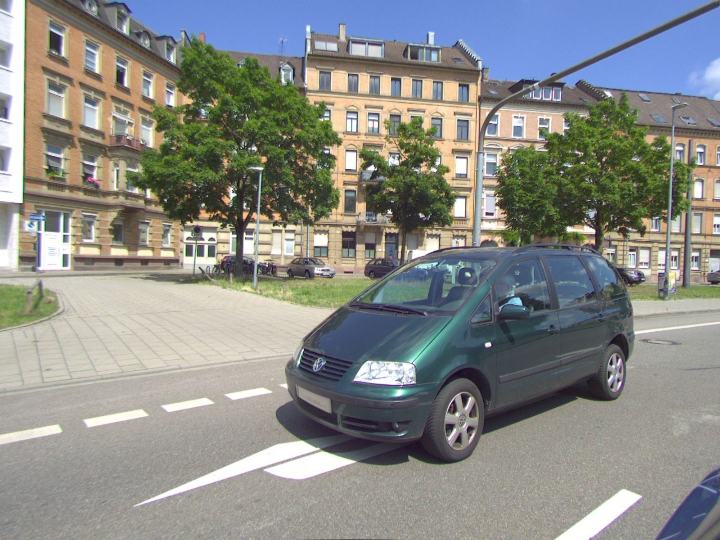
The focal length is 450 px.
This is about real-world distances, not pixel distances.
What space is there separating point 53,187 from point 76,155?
2.72 meters

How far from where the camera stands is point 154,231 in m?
35.0

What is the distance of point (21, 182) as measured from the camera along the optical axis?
81.9ft

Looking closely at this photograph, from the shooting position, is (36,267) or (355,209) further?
(355,209)

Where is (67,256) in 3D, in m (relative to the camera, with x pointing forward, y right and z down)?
(28.37, -18.75, -0.84)

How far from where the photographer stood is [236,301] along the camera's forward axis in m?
13.7

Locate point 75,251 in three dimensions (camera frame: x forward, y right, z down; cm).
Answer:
(2862, -1842, -114)

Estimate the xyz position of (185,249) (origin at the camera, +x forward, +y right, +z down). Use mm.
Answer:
(38175, -15053, -1646)

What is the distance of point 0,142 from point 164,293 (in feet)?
56.2

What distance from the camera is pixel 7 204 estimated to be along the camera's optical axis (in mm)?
25477

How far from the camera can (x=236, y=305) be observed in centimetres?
1275

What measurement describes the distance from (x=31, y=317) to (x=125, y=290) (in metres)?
7.30

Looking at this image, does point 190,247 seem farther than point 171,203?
Yes

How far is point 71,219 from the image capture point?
2845 centimetres

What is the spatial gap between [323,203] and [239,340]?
57.7ft

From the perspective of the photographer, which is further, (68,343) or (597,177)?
(597,177)

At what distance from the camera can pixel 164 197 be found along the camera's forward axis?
2358cm

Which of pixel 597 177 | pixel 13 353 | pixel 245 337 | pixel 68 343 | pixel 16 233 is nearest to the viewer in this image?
pixel 13 353

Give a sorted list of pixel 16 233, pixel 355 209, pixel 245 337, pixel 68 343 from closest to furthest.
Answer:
pixel 68 343, pixel 245 337, pixel 16 233, pixel 355 209

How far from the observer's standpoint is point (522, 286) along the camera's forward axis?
506 centimetres

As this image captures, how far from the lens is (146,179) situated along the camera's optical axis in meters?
21.7

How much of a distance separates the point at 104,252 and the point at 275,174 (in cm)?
1699

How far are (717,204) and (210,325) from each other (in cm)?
5351
